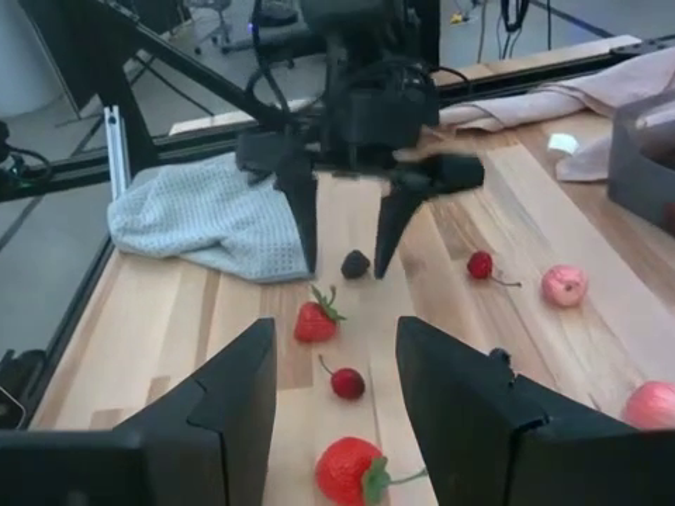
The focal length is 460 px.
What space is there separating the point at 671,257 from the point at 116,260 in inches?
20.84

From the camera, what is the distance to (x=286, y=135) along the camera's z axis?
1.045ft

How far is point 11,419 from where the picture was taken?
0.32m

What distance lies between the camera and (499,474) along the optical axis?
6.4cm

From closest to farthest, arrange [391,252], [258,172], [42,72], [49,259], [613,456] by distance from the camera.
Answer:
[613,456] < [258,172] < [391,252] < [49,259] < [42,72]

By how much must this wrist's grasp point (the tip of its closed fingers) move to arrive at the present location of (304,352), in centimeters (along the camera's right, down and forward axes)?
(-2.7, 6.0, 25.4)

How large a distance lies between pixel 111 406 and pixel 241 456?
13.18 inches

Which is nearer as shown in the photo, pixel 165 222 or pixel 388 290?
pixel 388 290

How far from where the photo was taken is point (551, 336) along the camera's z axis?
347 millimetres

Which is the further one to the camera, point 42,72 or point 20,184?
point 42,72

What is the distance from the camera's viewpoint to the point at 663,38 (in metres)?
2.91

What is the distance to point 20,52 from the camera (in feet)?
11.00

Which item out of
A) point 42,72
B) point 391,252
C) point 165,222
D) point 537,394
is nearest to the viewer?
point 537,394

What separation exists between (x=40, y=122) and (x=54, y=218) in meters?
1.63

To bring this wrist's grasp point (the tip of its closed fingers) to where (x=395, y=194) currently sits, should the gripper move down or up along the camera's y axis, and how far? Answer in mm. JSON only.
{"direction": "up", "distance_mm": 63}

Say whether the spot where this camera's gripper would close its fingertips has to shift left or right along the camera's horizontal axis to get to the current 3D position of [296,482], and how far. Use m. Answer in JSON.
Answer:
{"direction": "left", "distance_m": 0.026}

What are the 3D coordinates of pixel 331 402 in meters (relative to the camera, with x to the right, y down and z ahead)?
(-0.005, 0.107, 0.326)

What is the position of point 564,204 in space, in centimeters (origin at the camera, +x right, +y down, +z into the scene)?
(21.8, -4.7, 46.4)

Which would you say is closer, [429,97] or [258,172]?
[429,97]

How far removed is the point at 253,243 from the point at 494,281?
225 millimetres

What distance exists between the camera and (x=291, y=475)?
0.29 meters

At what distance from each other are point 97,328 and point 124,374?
0.250 ft

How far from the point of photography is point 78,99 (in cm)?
345.2

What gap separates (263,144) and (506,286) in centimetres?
23.0

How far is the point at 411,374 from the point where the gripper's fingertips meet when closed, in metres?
0.02

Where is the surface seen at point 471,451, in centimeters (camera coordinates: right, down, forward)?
(2.0, 3.0, 7.1)

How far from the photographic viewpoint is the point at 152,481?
0.121 feet
